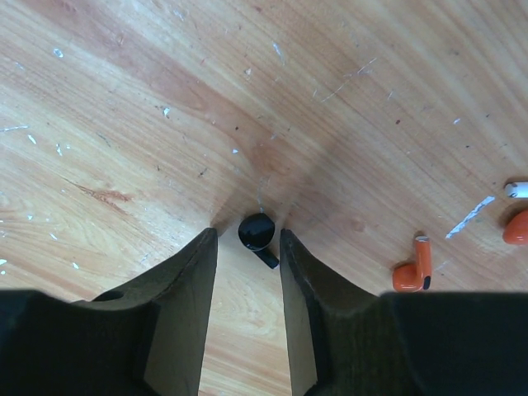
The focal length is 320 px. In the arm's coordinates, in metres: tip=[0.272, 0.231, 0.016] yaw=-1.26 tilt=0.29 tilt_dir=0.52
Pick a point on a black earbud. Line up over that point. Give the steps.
Black earbud: pixel (257, 227)
Spot straight below the gripper: (247, 238)
Offset right in the image ≈ 0.005 m
Offset up in the image ≈ 0.007 m
Image right, in the arm's axes = (cos(yaw), sin(yaw)) = (cos(-1.26), sin(-1.26)) = (0.306, -0.952)
Image up, in the arm's axes = (-sin(yaw), cos(yaw)) = (0.952, 0.306)
Move = offset right · image right + offset up · image up = 0.005 · (0.306, -0.952) + 0.007 · (0.952, 0.306) = (0.008, -0.003) m
Goal = tip + move = (0.272, 0.231) + (0.008, -0.003) = (0.280, 0.228) m
Distance to move = √(0.008² + (-0.003)²) = 0.009 m
Lined up before the move (within 0.02 m)? 0.009 < 0.02, so yes
